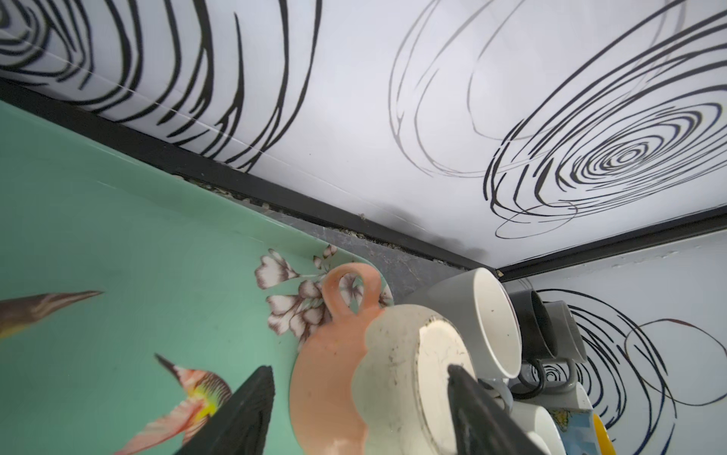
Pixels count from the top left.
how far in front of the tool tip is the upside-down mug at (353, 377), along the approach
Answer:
2.2 centimetres
